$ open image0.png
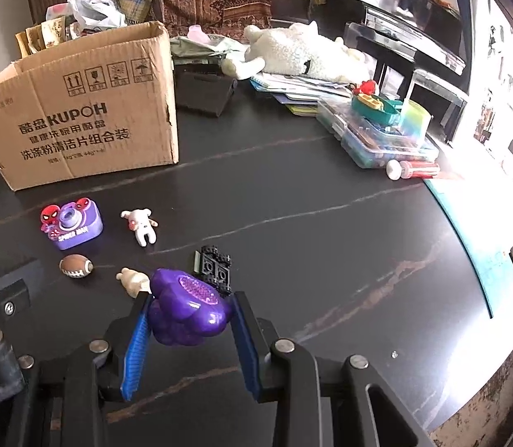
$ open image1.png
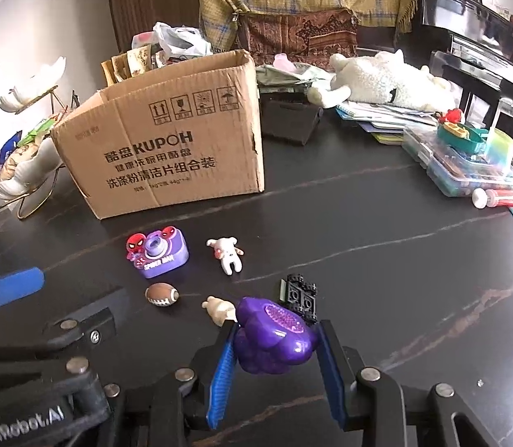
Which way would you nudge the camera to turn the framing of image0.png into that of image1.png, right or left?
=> left
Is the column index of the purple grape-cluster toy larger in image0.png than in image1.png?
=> no
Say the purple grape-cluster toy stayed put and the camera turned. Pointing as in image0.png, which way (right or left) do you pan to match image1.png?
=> left
